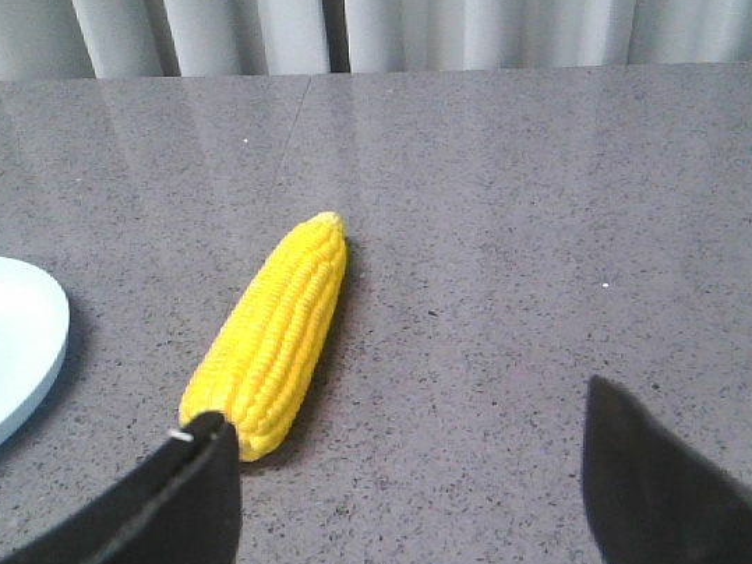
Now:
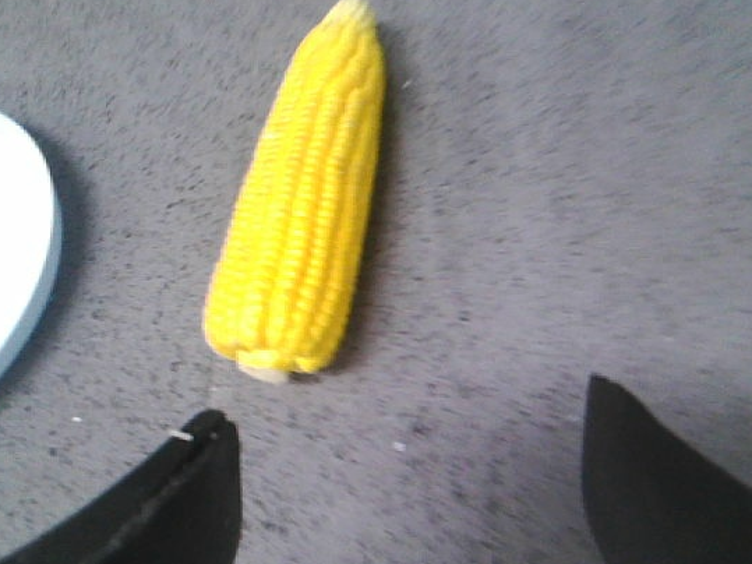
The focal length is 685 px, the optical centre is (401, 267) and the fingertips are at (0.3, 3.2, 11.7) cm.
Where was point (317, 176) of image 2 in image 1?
[289, 308]
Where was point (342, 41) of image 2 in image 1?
[319, 232]
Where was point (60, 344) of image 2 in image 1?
[41, 440]
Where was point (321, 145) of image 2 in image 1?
[295, 290]
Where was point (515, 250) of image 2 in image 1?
[433, 387]
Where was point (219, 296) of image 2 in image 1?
[197, 382]
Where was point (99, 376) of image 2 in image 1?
[70, 465]
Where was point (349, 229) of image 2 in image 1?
[307, 349]
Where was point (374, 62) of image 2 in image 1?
[341, 250]
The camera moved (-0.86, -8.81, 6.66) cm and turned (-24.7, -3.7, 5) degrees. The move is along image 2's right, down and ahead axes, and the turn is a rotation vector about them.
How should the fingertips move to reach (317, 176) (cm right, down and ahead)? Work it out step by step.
Match in image 1: (289, 308)
Lens distortion: small
Corrected for the turn = (289, 308) rotated by (24.7, 3.7, -5) degrees = (319, 10)
Parallax in y = 10 − 176 = -166 px
Pixels from centre = 10 − 267 = -257 px
Depth = (focal length × move down − pixels from centre × move ahead) / parallax = (685 × (-8.81) − (-257) × 6.66) / (-166) = (-6034.85 − (-1711.62)) / (-166) = -4323.23 / (-166) = 26.0 cm
Right of the camera = (x − centre x) × depth / focal length = (317 − 401) × 26.0 / 685 = -3.2 cm
Down from the camera = (y − centre y) × depth / focal length = (176 − 267) × 26.0 / 685 = -3.5 cm
Offset = (right, down, depth) − fingertips = (-3.2, -3.5, 26.0) − (0.3, 3.2, 11.7) = (-3.5, -6.7, 14.3) cm
Would closing now pinch that exact spot? no
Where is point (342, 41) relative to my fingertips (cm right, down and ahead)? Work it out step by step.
Match in image 1: (319, 232)
Lens distortion: small
Corrected for the turn = (319, 232) rotated by (24.7, 3.7, -5) degrees = (340, -83)
Parallax in y = -83 − 41 = -124 px
Pixels from centre = -83 − 267 = -350 px
Depth = (focal length × move down − pixels from centre × move ahead) / parallax = (685 × (-8.81) − (-350) × 6.66) / (-124) = (-6034.85 − (-2331)) / (-124) = -3703.85 / (-124) = 29.9 cm
Right of the camera = (x − centre x) × depth / focal length = (342 − 401) × 29.9 / 685 = -2.6 cm
Down from the camera = (y − centre y) × depth / focal length = (41 − 267) × 29.9 / 685 = -9.9 cm
Offset = (right, down, depth) − fingertips = (-2.6, -9.9, 29.9) − (0.3, 3.2, 11.7) = (-2.9, -13.1, 18.2) cm
Would closing now pinch that exact spot? no
